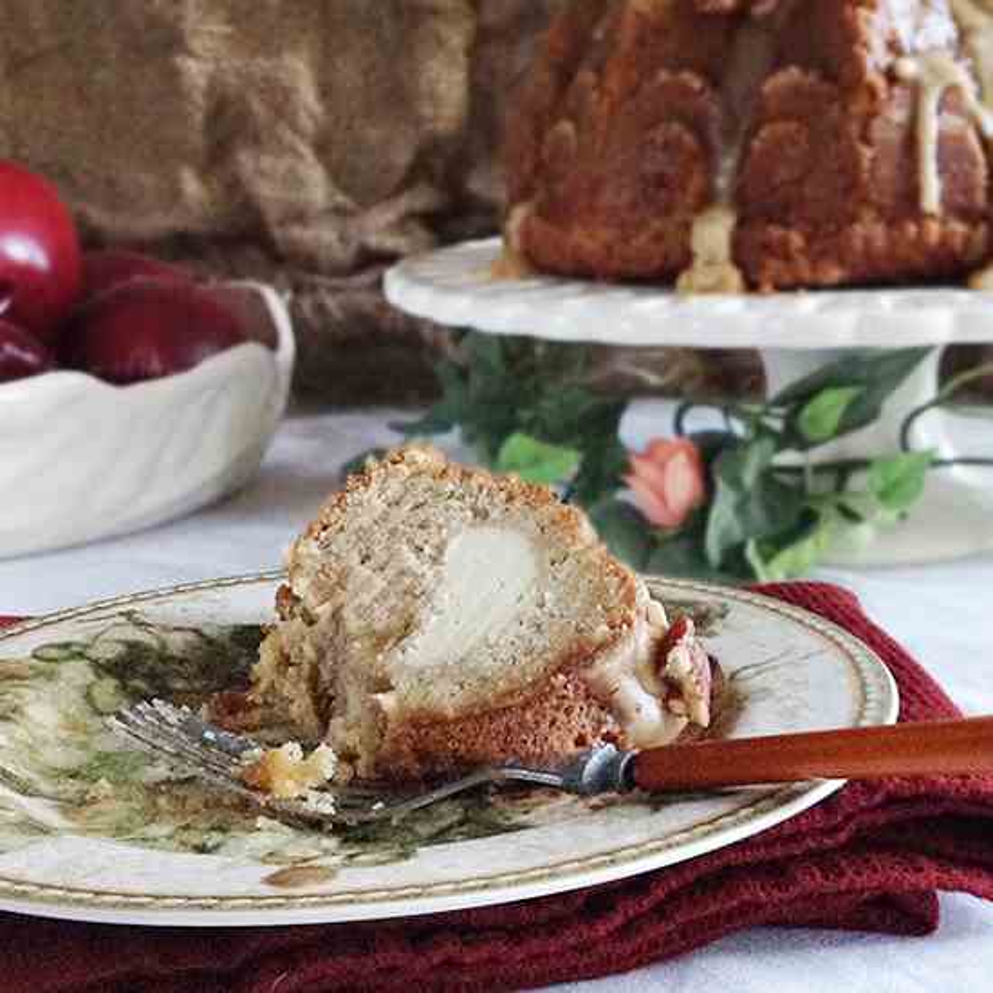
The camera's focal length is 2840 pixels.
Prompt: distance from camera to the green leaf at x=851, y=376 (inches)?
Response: approx. 34.8 inches

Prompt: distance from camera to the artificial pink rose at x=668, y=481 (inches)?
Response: approx. 34.6 inches

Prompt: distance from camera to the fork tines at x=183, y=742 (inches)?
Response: approx. 26.2 inches

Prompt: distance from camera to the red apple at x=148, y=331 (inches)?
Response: approx. 37.7 inches

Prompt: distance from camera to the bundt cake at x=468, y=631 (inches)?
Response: approx. 26.3 inches

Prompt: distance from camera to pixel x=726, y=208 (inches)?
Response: approx. 35.2 inches

